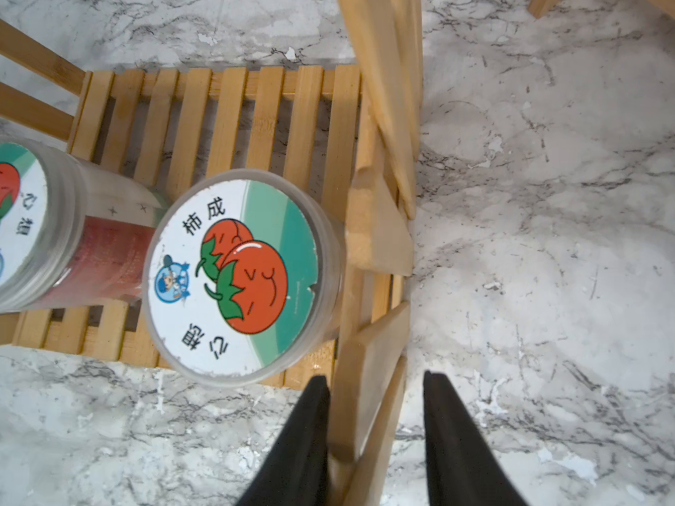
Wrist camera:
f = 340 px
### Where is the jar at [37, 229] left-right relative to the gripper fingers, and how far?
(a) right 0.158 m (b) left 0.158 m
b

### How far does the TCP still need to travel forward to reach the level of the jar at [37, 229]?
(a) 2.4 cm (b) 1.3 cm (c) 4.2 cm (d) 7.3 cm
d

